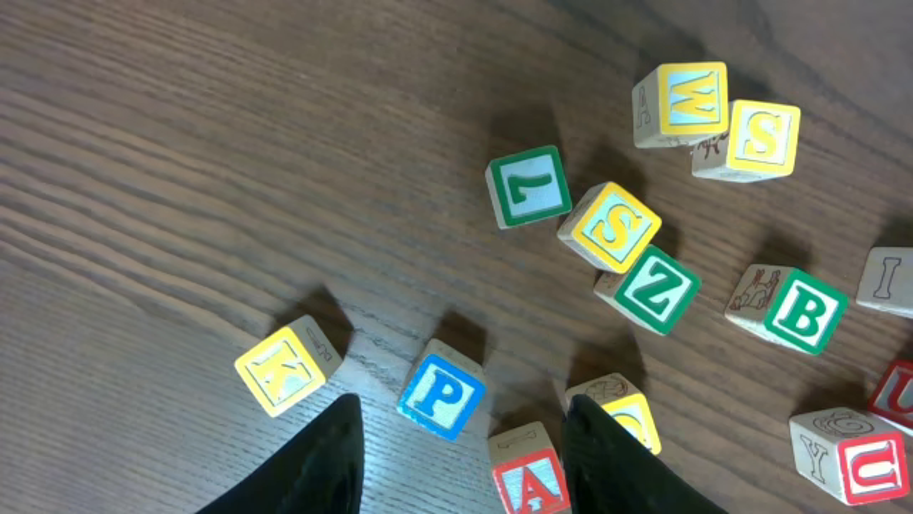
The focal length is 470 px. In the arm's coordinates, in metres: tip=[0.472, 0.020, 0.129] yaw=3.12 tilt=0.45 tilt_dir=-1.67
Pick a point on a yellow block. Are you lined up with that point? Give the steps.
Yellow block: pixel (277, 369)
Spot straight below the gripper: (447, 322)
Error right in the image ~ -0.074 m
Error up in the image ~ -0.016 m
Image right, in the arm's axes = (cos(yaw), sin(yaw)) = (cos(3.12), sin(3.12)) = (-1.000, 0.022)
Image up, in the arm's axes = (-sin(yaw), cos(yaw)) = (-0.022, -1.000)
Move = error right * image right + error up * image up = -0.074 * (-1.000, 0.022) + (-0.016) * (-0.022, -1.000) = (0.074, 0.014) m
Target = tip + move = (0.472, 0.020) + (0.074, 0.014) = (0.546, 0.034) m
Distance to move = sqrt(0.074**2 + 0.014**2) = 0.075 m
Lined up (within 0.02 m)? 0.075 >= 0.02, so no
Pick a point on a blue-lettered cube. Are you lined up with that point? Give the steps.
Blue-lettered cube: pixel (445, 380)
Spot straight below the gripper: (447, 322)
Error right in the image ~ -0.001 m
Error up in the image ~ -0.020 m
Image right, in the arm's axes = (cos(yaw), sin(yaw)) = (cos(3.12), sin(3.12)) = (-1.000, 0.022)
Image up, in the arm's axes = (-sin(yaw), cos(yaw)) = (-0.022, -1.000)
Move = error right * image right + error up * image up = -0.001 * (-1.000, 0.022) + (-0.020) * (-0.022, -1.000) = (0.001, 0.020) m
Target = tip + move = (0.472, 0.020) + (0.001, 0.020) = (0.473, 0.040) m
Distance to move = sqrt(0.001**2 + 0.020**2) = 0.02002 m
Lined up (within 0.02 m)? 0.02002 >= 0.02, so no
